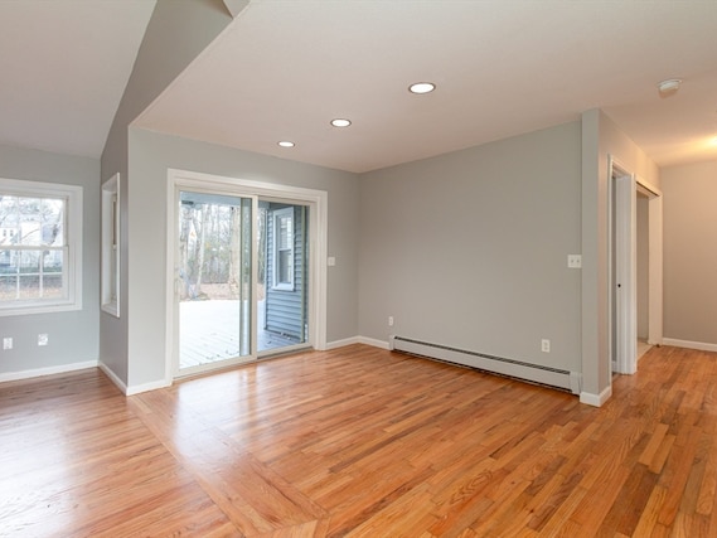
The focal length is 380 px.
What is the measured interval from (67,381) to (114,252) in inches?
55.8

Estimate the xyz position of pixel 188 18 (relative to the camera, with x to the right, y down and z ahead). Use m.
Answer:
(-1.06, -1.56, 2.37)

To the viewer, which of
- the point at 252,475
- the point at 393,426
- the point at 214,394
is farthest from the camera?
the point at 214,394

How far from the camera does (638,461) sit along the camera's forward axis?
2333 mm

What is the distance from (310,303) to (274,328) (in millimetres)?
719

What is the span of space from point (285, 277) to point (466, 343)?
255cm

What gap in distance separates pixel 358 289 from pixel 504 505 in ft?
12.7

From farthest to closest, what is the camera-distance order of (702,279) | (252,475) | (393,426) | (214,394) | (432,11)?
1. (702,279)
2. (214,394)
3. (393,426)
4. (252,475)
5. (432,11)

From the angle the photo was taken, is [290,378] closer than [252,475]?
No

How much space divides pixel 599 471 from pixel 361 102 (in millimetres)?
2967

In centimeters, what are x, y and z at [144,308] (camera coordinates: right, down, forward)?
(-203, 37, 362)

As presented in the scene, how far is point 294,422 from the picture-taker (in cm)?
292

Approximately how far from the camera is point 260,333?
17.6ft

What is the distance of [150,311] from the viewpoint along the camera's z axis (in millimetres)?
3660

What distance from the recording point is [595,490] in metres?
2.05

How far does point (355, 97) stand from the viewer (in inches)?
114

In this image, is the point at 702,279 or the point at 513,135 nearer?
the point at 513,135

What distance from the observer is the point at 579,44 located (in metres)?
2.16

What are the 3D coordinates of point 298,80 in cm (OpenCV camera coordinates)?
(-42, -130, 263)

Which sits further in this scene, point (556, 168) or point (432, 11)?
point (556, 168)

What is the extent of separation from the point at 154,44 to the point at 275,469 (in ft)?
10.3

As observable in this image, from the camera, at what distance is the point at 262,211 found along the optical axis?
4859mm

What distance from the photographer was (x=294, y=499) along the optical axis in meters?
2.01
